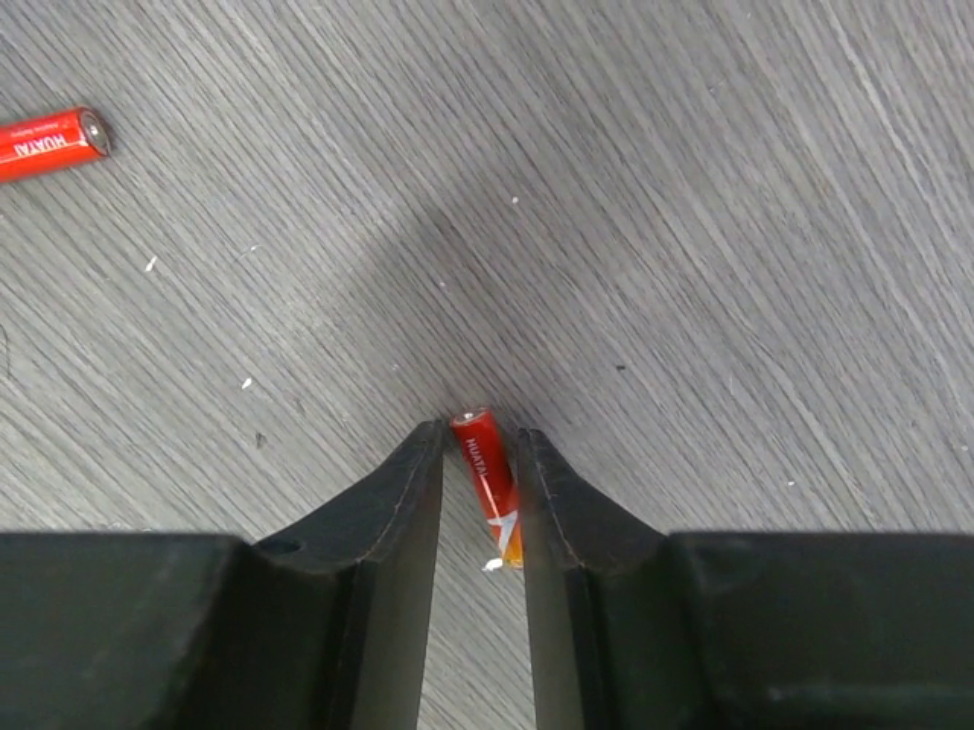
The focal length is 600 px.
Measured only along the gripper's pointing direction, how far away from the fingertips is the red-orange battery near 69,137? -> 1.1 inches.
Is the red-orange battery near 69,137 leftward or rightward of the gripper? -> Left.
